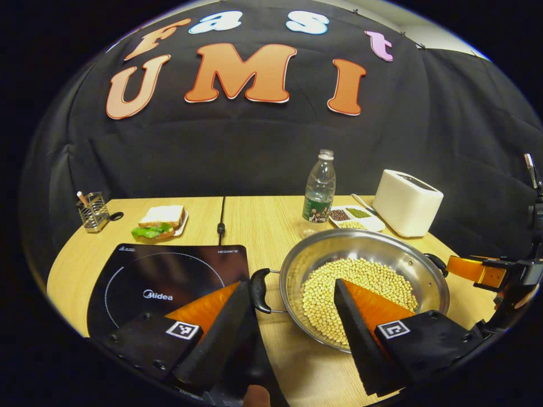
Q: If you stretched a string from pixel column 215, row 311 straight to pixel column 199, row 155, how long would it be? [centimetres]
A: Roughly 57.1 centimetres in a straight line.
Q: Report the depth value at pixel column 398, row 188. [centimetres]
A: Around 40.7 centimetres.
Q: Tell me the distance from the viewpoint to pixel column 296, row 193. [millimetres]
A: It's about 668 millimetres away.
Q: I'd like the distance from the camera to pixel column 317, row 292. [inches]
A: It's 9.3 inches away.
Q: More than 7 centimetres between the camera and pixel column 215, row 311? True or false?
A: True.
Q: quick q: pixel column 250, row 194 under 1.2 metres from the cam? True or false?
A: True.
